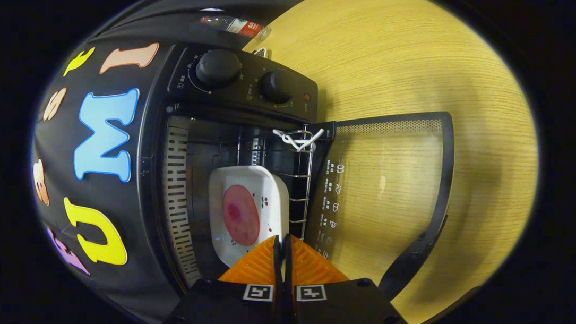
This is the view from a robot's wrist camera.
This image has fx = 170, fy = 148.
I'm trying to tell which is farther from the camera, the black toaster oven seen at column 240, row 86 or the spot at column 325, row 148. spot at column 325, row 148
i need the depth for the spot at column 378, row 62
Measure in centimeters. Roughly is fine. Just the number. 13
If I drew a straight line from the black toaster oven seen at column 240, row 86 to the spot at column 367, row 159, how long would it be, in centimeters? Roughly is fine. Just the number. 13
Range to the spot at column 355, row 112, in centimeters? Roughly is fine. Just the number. 15
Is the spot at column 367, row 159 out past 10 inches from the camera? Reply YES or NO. NO.
